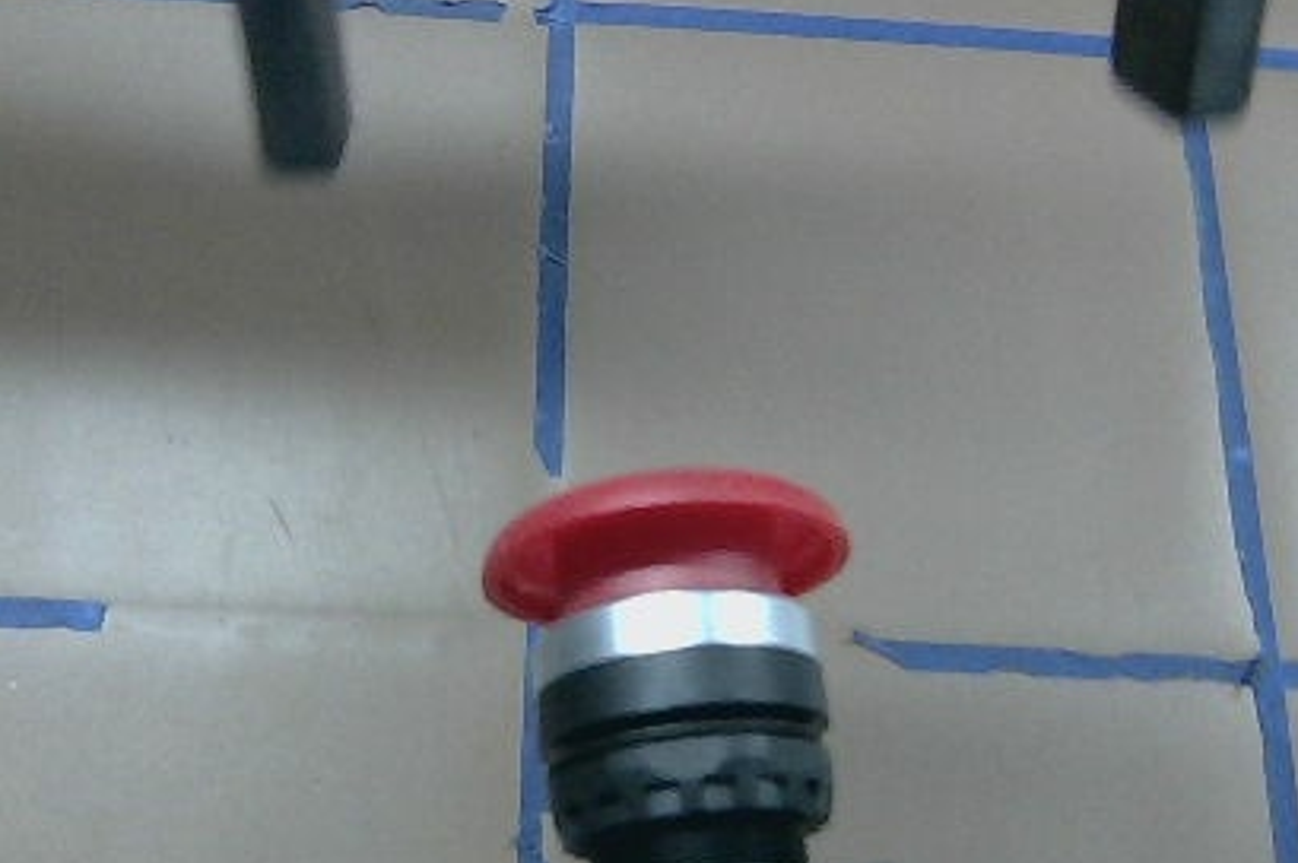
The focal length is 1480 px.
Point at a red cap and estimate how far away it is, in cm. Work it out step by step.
Pixel: (680, 528)
Endpoints: (487, 560), (840, 519)
Size in the image = √((840 - 487)² + (560 - 519)²) = 355 px
Physical size ≈ 4.0 cm
Depth = focal length × physical size / size in the image = 1480 × 4.0 / 355 = 16.7 cm
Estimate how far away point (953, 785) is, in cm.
46.8
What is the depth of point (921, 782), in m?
0.468
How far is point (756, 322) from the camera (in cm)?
51.7
